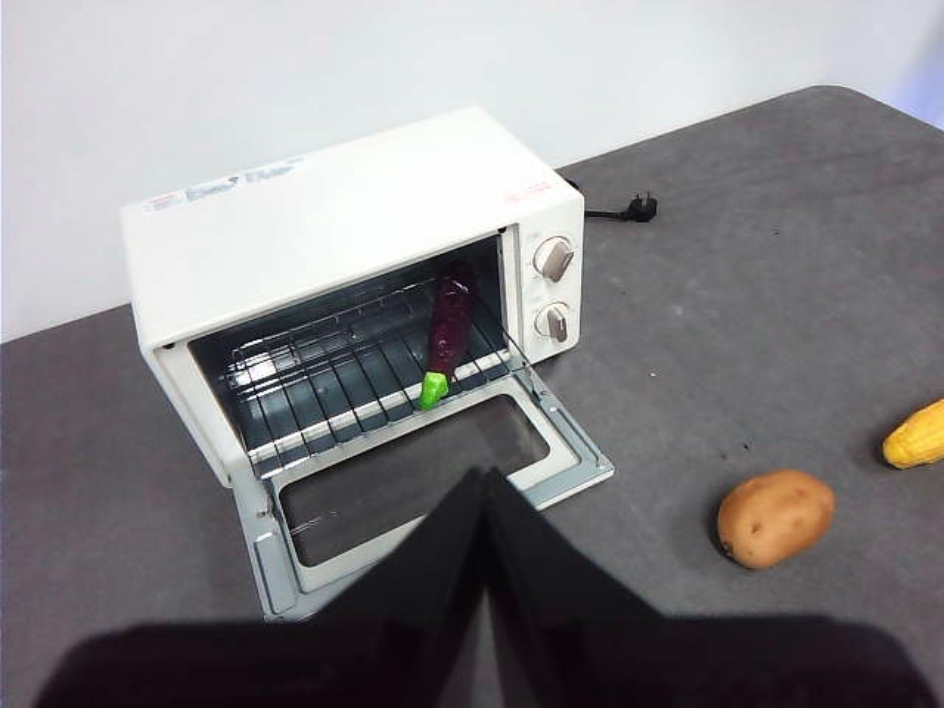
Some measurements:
What translation vector, in centimetres, points from the camera to the potato? Axes: x right, y down, z forward.
=> (21.6, 11.9, 49.8)
